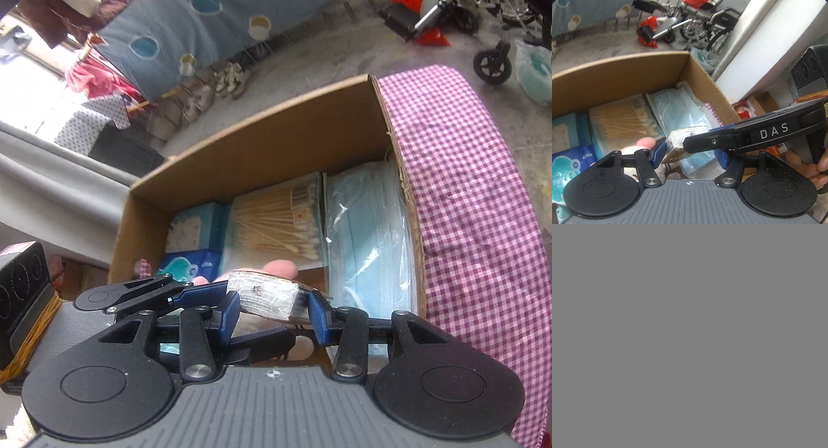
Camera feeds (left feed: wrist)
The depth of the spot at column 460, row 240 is 18.8 centimetres.
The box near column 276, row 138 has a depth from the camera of 23.2 centimetres.
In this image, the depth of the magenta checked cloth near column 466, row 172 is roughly 19.8 centimetres.
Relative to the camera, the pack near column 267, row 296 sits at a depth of 13.6 centimetres.
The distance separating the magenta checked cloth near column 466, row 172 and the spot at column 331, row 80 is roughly 102.2 centimetres.
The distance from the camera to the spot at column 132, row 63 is 126.6 centimetres.
